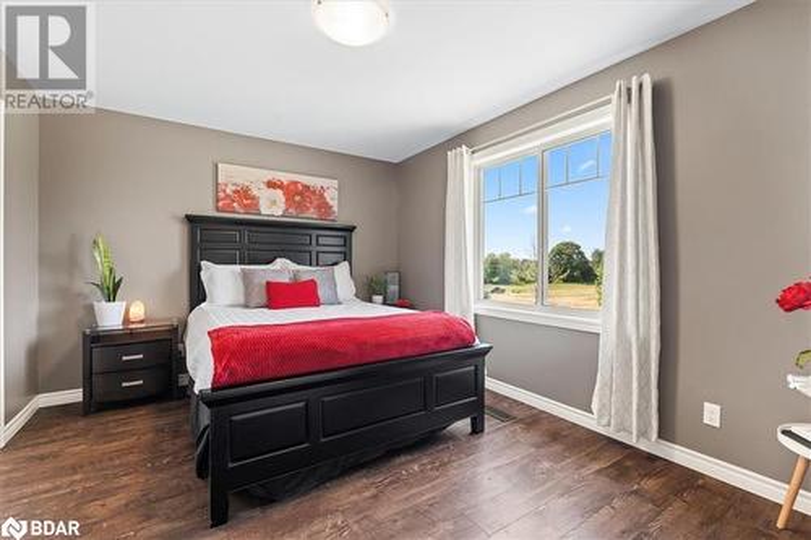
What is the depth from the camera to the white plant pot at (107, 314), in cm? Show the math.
Edges: (93, 313), (125, 313)
Actual span parallel to the image plane ≈ 25.8 cm
Apparent span = 125 − 93 = 32 px
Focal length ≈ 360 px
Distance = focal length × actual span ÷ apparent span = 360 × 25.8 ÷ 32 = 290.2 cm
